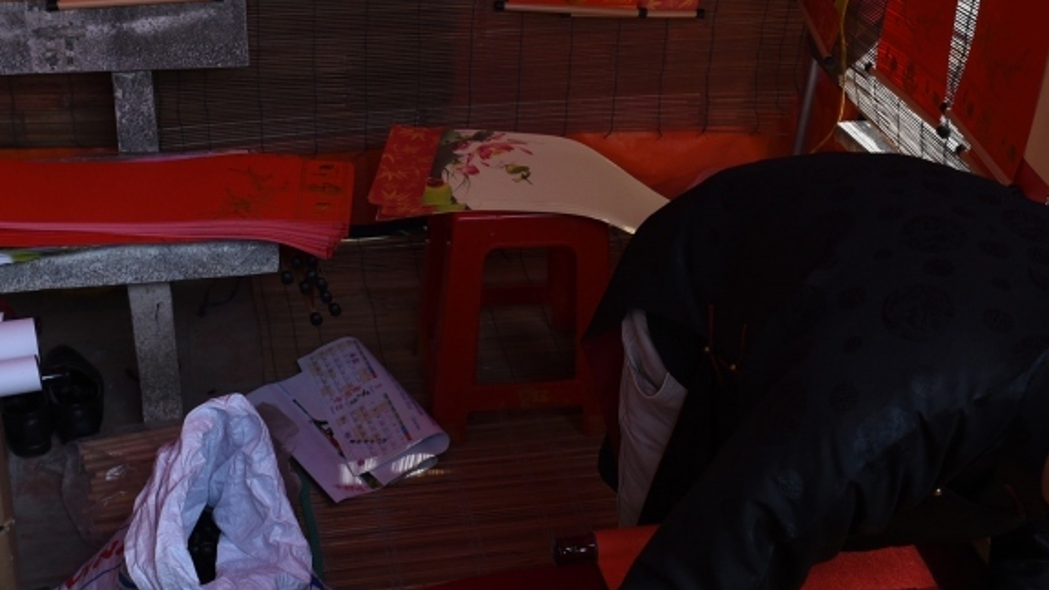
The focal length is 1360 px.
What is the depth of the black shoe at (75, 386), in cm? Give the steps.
Edge pixels: (61, 344), (86, 436)
Actual size across the line of sight ≈ 28.2 cm
Apparent size = √((86 - 61)² + (436 - 344)²) = 95 px
Depth = focal length × actual size / apparent size = 1360 × 28.2 / 95 = 403.7 cm
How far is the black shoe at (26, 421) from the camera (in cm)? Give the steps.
Edge pixels: (26, 393), (26, 457)
Actual size across the line of sight ≈ 18.6 cm
Apparent size = 457 - 393 = 64 px
Depth = focal length × actual size / apparent size = 1360 × 18.6 / 64 = 395.3 cm
